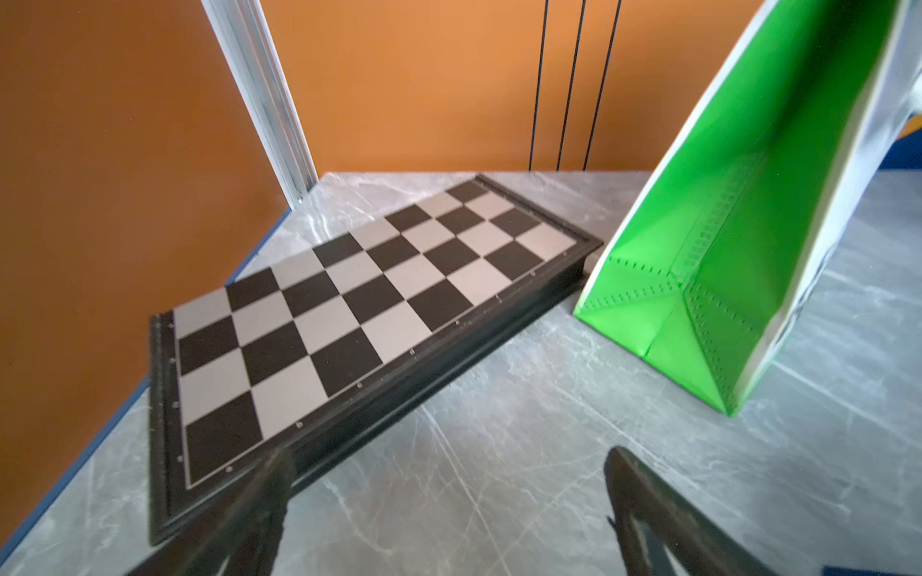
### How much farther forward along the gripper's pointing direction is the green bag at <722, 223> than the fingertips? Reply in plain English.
Around 112 mm to go.

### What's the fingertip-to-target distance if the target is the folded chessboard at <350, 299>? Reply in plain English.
I estimate 165 mm.

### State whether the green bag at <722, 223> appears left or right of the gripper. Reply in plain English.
right

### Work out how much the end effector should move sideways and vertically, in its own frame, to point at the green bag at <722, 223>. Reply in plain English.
It's 151 mm right and 34 mm up in the gripper's frame.

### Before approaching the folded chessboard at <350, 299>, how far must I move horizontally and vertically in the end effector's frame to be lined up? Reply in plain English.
Move 74 mm left and 29 mm down.

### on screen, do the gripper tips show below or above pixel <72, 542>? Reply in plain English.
The gripper tips appear above pixel <72, 542> in the photo.

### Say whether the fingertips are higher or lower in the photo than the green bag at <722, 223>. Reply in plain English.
In the photo, the fingertips appear lower than the green bag at <722, 223>.

